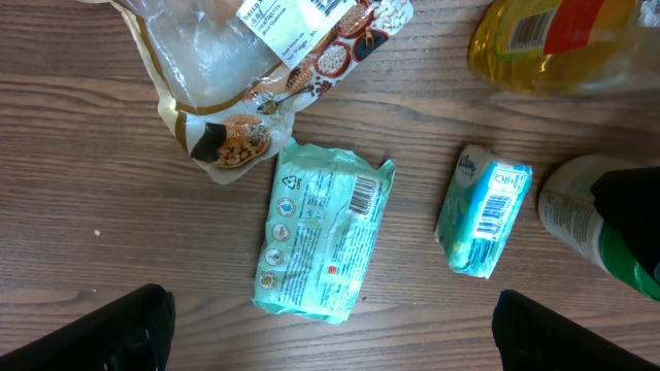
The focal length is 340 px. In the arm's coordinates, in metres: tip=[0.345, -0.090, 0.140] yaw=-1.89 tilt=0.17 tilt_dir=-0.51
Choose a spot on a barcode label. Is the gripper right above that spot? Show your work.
Barcode label: pixel (365, 190)
Where the gripper would land: (323, 182)
Gap right in the picture ≈ 0.027 m
Gap up in the picture ≈ -0.005 m
Picture right, in the arm's axes = (cos(yaw), sin(yaw)) = (cos(-1.89), sin(-1.89)) = (-0.314, -0.949)
Picture up, in the arm's axes = (-sin(yaw), cos(yaw)) = (0.949, -0.314)
Move = gap right × picture right + gap up × picture up = 0.027 × (-0.314, -0.949) + (-0.005) × (0.949, -0.314) = (-0.013, -0.024) m
New position = tip + move = (0.345, -0.090) + (-0.013, -0.024) = (0.332, -0.114) m
Distance to move = √((-0.013)² + (-0.024)²) = 0.027 m
Lined up (within 0.02 m)? 0.027 ≥ 0.02, so no
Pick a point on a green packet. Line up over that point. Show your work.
Green packet: pixel (331, 191)
Where the gripper would land: (323, 182)
Gap right in the picture ≈ 0.005 m
Gap up in the picture ≈ -0.006 m
Picture right, in the arm's axes = (cos(yaw), sin(yaw)) = (cos(-1.89), sin(-1.89)) = (-0.314, -0.949)
Picture up, in the arm's axes = (-sin(yaw), cos(yaw)) = (0.949, -0.314)
Move = gap right × picture right + gap up × picture up = 0.005 × (-0.314, -0.949) + (-0.006) × (0.949, -0.314) = (-0.007, -0.003) m
New position = tip + move = (0.345, -0.090) + (-0.007, -0.003) = (0.338, -0.093) m
Distance to move = √((-0.007)² + (-0.003)²) = 0.008 m
Lined up to begin with (within 0.02 m)? 0.008 < 0.02, so yes
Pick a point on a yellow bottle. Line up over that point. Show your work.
Yellow bottle: pixel (569, 46)
Where the gripper would land: (323, 182)
Gap right in the picture ≈ 0.094 m
Gap up in the picture ≈ 0.075 m
Picture right, in the arm's axes = (cos(yaw), sin(yaw)) = (cos(-1.89), sin(-1.89)) = (-0.314, -0.949)
Picture up, in the arm's axes = (-sin(yaw), cos(yaw)) = (0.949, -0.314)
Move = gap right × picture right + gap up × picture up = 0.094 × (-0.314, -0.949) + 0.075 × (0.949, -0.314) = (0.042, -0.113) m
New position = tip + move = (0.345, -0.090) + (0.042, -0.113) = (0.387, -0.203) m
Distance to move = √(0.042² + (-0.113)²) = 0.121 m
Lined up to begin with (within 0.02 m)? 0.121 ≥ 0.02, so no
